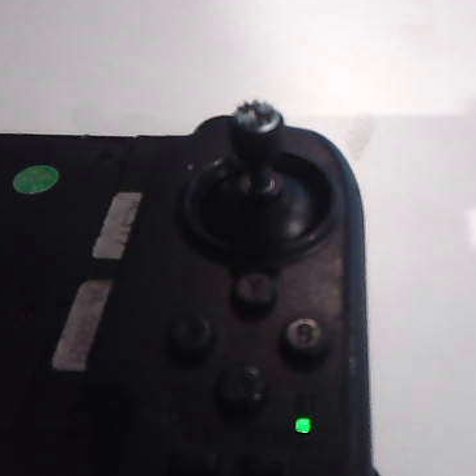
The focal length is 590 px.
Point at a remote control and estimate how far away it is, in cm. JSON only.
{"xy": [226, 375], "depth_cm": 9.0}
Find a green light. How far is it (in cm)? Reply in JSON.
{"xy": [302, 424], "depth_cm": 8.6}
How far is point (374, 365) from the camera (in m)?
0.142
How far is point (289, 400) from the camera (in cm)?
8.8
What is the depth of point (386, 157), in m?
0.182
